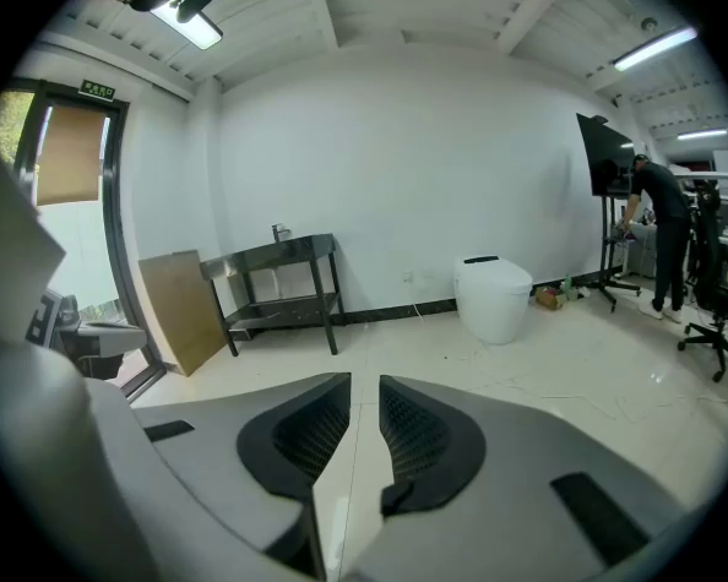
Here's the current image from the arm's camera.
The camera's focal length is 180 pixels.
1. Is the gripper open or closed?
Slightly open
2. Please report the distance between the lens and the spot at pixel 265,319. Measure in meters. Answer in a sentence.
The z-distance from the camera to the spot at pixel 265,319 is 1.31 m.
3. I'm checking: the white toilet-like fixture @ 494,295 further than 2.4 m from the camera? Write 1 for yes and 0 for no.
0
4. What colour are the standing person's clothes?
The person's clothes are black.
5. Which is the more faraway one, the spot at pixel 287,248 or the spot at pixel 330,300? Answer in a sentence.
Between the spot at pixel 330,300 and the spot at pixel 287,248, the one that lies farther from the camera is the spot at pixel 330,300.
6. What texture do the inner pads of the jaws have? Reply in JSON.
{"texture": "small grid-like bumps or dimples"}
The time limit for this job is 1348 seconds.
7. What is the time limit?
The time limit is 1348 seconds.
